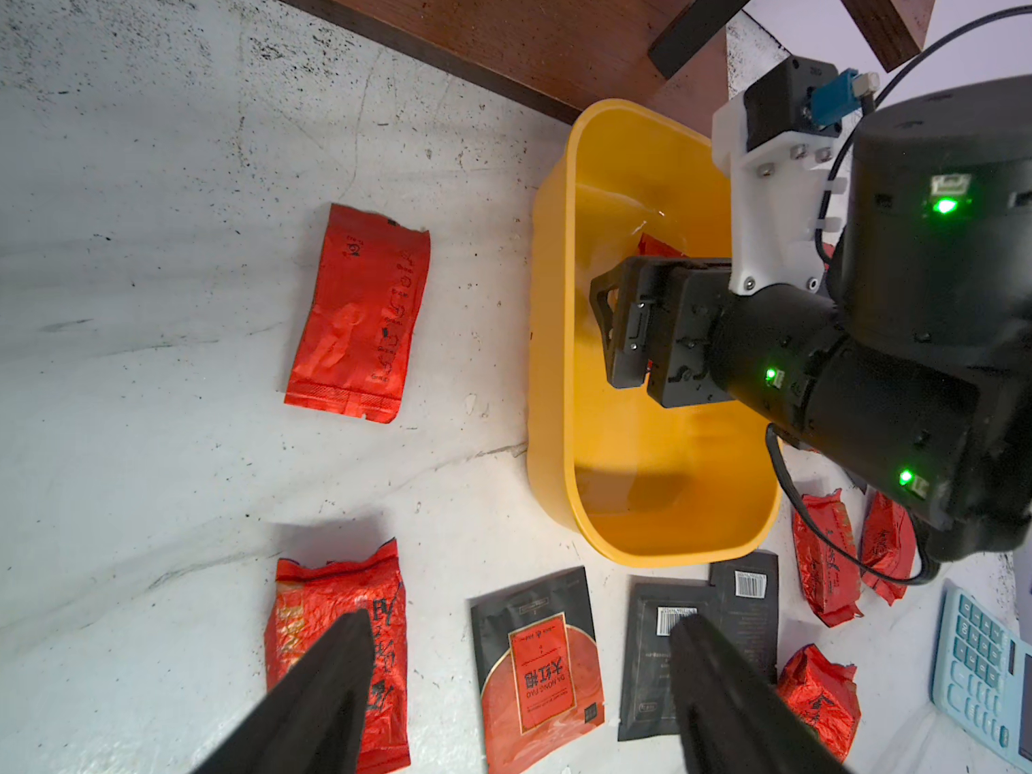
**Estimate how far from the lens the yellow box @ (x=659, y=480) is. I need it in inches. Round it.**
13 inches.

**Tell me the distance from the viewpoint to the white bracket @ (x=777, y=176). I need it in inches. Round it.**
8 inches.

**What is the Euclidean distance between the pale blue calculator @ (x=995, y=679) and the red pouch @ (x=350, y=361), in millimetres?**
696 millimetres.

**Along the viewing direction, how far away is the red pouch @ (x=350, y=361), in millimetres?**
232 millimetres.

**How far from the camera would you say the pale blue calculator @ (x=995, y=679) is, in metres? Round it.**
0.48 metres.

